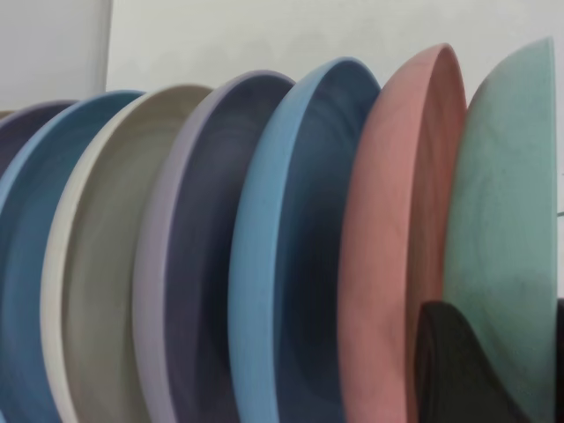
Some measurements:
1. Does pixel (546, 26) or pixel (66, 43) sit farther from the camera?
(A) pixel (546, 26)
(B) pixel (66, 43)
B
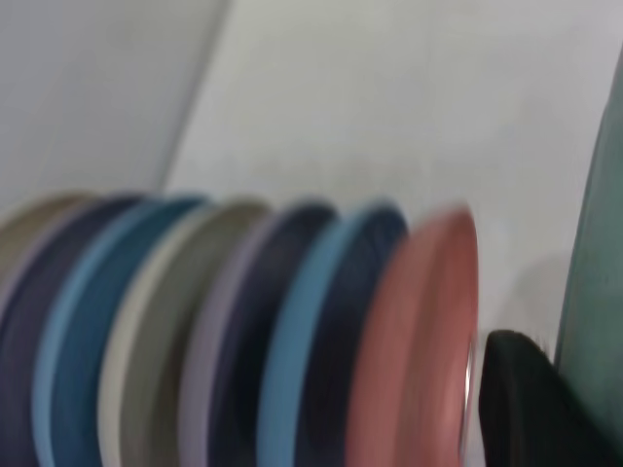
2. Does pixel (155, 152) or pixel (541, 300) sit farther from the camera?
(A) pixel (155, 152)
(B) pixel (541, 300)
A
